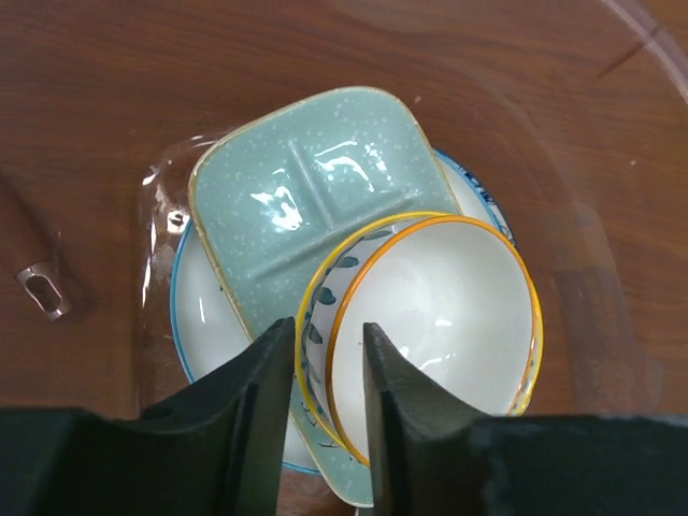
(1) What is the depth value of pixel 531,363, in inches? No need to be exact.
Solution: Approximately 8in.
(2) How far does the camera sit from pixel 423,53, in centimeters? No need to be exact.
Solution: Looks like 33cm.
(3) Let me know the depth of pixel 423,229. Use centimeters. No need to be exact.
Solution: Somewhere near 18cm.
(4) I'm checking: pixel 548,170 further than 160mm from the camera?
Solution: Yes.
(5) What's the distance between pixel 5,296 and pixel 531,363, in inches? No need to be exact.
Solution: Roughly 12in.
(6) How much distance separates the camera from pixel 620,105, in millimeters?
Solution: Its depth is about 349mm.
